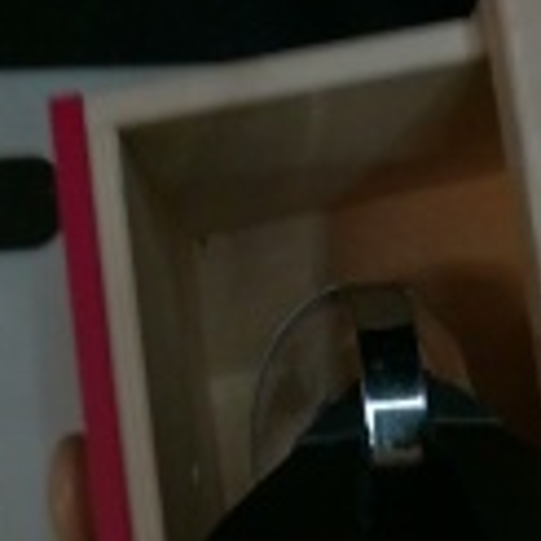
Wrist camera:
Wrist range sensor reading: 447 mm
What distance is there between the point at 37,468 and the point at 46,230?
5.2 centimeters.

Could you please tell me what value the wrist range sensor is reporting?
447 mm

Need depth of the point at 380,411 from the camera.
11.3 centimeters.

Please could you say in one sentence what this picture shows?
It shows a close view into an open, pale wooden box or drawer with a reddish-pink left edge, with a dark object bearing a shiny metal strip in front of it.

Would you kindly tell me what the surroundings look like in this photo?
It is a dimly lit spot with a pale grey surface on the left and a very dark area along the top.

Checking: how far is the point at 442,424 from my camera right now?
10.9 centimeters.

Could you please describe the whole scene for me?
The dim, slightly blurry photo looks down into an open box or drawer made of pale wood, with a reddish-pink panel along its left side. A dark shape with a shiny metallic strip reaches in from the bottom, next to a thin curved outline. To the left is a pale grey surface with a black rounded shape on it.

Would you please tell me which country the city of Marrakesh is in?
Morocco

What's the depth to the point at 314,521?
8.5 centimeters.

